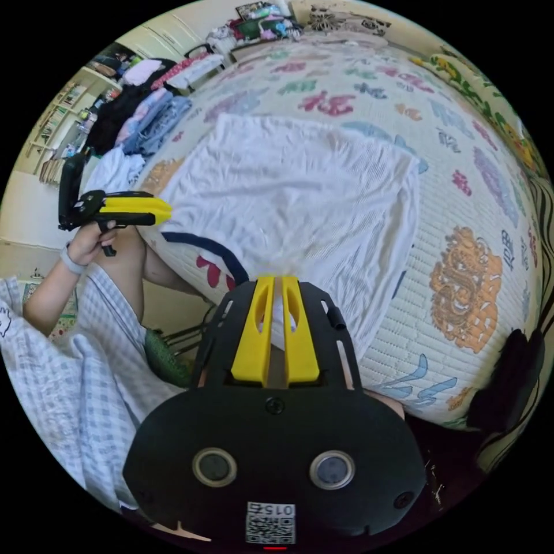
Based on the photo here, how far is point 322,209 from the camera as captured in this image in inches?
6.95

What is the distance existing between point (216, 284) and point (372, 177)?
25.9 cm

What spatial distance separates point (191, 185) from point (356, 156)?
279 millimetres

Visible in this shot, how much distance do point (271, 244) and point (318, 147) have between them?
0.534 feet

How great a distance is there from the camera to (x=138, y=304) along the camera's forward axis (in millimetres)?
296

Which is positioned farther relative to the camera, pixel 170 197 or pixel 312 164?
pixel 170 197

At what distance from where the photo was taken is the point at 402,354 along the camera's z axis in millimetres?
138

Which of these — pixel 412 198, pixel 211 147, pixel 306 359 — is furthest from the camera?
pixel 211 147

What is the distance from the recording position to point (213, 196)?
0.737 ft

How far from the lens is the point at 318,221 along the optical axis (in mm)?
176

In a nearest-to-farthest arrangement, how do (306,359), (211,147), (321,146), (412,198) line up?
(306,359) < (412,198) < (321,146) < (211,147)

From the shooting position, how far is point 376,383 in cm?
14.9

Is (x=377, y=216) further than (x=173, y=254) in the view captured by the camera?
No

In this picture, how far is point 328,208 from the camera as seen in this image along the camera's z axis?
175 mm

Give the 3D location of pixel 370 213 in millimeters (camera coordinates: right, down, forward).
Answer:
(107, -80, 161)

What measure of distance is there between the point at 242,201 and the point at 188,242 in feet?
0.35

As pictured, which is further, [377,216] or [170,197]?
[170,197]

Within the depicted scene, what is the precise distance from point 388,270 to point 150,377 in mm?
390

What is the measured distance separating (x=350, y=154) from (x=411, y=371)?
11.24 inches

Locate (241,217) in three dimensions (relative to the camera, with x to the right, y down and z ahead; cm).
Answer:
(-5.0, -8.6, 20.6)

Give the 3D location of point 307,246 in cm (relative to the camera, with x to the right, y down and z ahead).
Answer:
(3.3, -4.0, 17.8)

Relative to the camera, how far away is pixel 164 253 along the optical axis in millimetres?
268

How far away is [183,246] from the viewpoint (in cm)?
23.7
